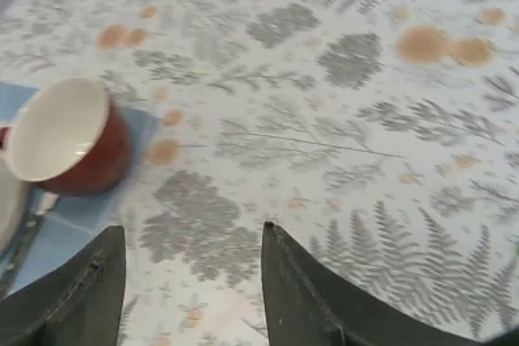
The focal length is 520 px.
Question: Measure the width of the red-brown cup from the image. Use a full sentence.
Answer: Side to side, the width of the red-brown cup is about 0.111 m.

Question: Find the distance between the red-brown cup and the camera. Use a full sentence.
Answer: The red-brown cup is at a depth of 0.515 m.

